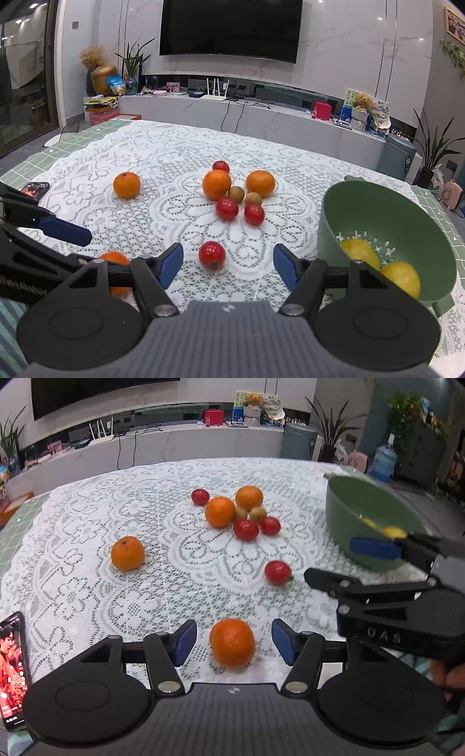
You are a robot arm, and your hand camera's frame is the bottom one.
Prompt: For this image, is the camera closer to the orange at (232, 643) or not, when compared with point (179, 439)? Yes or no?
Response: yes

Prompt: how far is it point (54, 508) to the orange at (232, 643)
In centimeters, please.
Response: approximately 50.6 cm

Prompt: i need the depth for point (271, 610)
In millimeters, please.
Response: approximately 235 mm

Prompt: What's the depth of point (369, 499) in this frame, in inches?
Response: approximately 13.8 in

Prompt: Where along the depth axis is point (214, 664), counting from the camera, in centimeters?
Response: approximately 19.2 cm

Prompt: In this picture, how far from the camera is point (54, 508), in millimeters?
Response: approximately 362 mm

